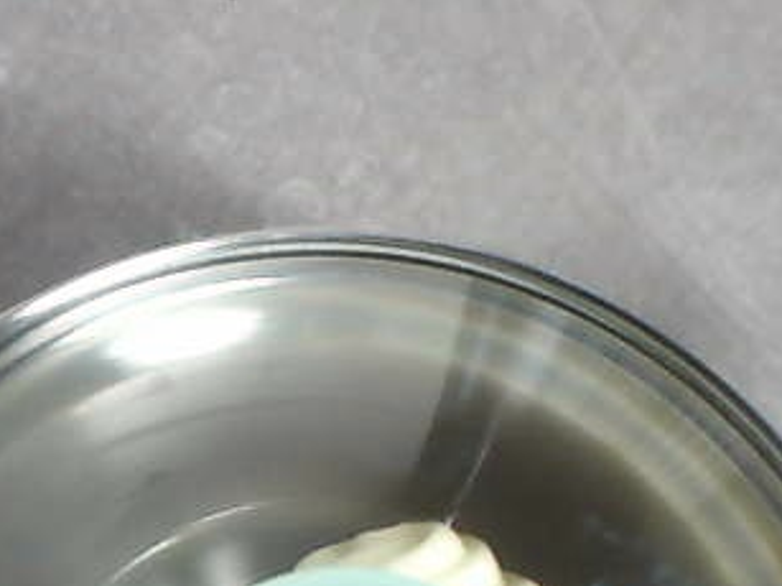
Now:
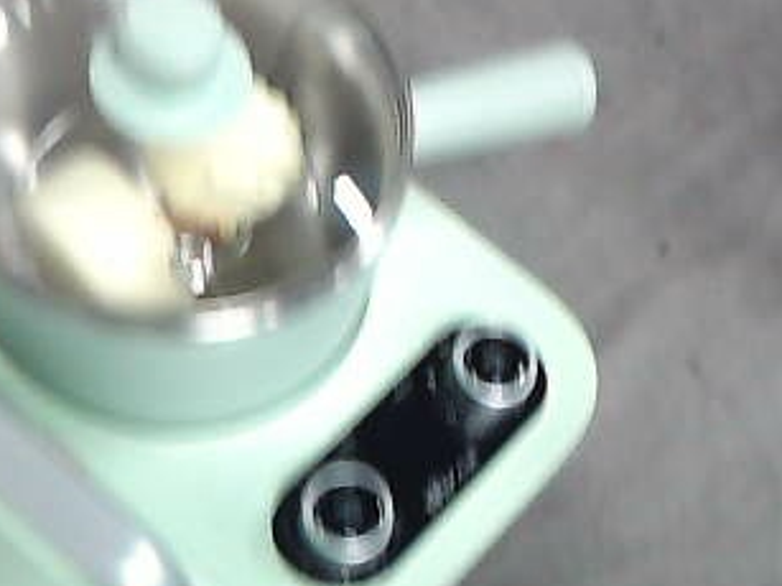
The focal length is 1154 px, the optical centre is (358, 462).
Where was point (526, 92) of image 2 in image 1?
out of view
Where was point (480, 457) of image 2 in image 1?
out of view
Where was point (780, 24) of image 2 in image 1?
out of view
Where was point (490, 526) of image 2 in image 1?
out of view
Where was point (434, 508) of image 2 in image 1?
out of view
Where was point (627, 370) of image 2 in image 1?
out of view
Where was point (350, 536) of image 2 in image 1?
out of view
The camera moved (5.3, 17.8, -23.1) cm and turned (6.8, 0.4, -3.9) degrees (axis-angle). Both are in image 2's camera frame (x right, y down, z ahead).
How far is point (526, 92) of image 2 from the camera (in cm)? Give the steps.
Same point in image 1: out of view, so can't triangulate
Depth ~ 43.0 cm
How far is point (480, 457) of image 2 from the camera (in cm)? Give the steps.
Same point in image 1: out of view, so can't triangulate
Depth ~ 43.8 cm
